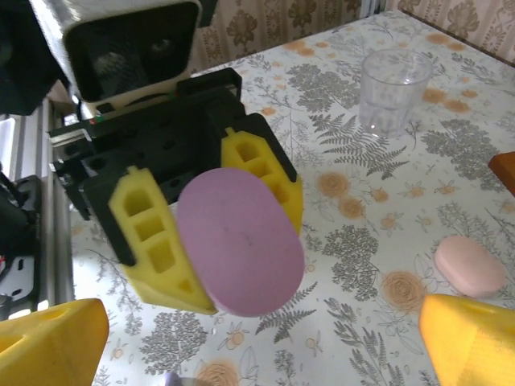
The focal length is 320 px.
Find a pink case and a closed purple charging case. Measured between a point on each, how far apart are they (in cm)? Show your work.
Pink case: at (468, 266), depth ≈ 28.4 cm
Closed purple charging case: at (240, 242), depth ≈ 11.5 cm
Offset in the image plane ≈ 20.4 cm
Depth offset = 28.4 − 11.5 = 16.9 cm
Distance = √(offset in the image plane² + depth offset²) = √(20.4² + 16.9²) = 26.5 cm
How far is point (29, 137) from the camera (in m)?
0.525
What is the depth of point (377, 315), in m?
0.292
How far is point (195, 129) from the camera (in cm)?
15.7
